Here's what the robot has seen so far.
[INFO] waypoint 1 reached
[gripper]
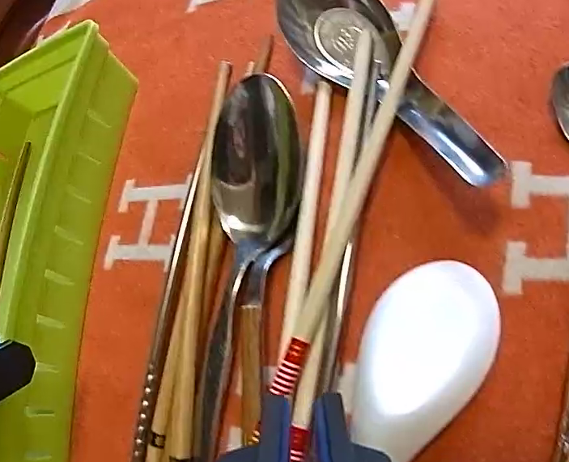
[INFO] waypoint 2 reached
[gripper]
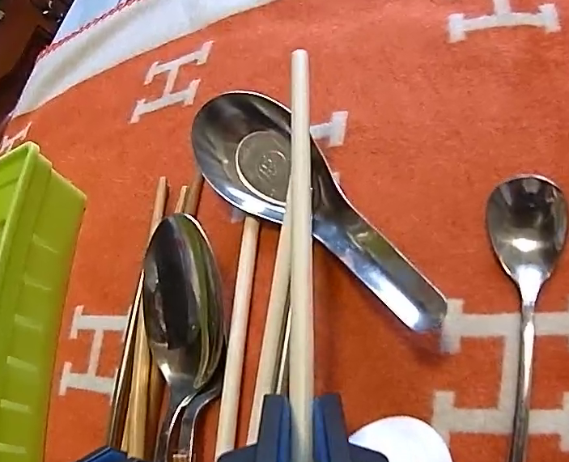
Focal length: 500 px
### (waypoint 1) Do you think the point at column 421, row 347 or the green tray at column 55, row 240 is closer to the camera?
The point at column 421, row 347

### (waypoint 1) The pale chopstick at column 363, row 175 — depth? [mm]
162 mm

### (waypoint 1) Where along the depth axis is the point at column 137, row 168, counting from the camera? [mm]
234 mm

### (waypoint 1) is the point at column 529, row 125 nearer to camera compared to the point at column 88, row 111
Yes

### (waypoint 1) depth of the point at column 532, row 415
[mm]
124 mm

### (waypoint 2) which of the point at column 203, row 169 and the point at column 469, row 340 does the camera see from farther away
The point at column 203, row 169

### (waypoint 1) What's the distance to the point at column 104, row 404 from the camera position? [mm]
200 mm

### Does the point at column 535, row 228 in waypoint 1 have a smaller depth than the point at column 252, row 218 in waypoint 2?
Yes

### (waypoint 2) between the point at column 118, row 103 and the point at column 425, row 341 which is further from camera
The point at column 118, row 103

